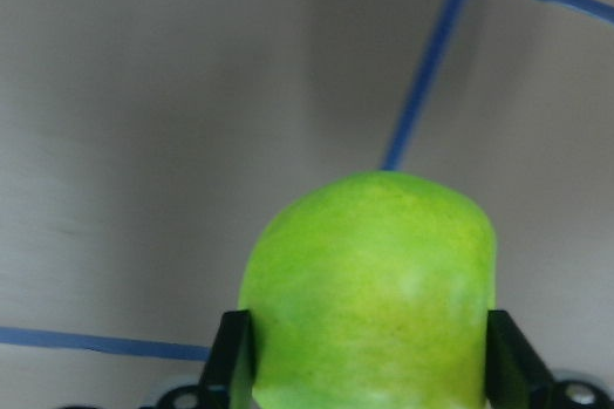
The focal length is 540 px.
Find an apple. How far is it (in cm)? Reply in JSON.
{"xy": [367, 290], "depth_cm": 13.7}
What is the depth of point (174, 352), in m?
0.30
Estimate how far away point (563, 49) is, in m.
0.30
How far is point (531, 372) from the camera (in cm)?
11.8
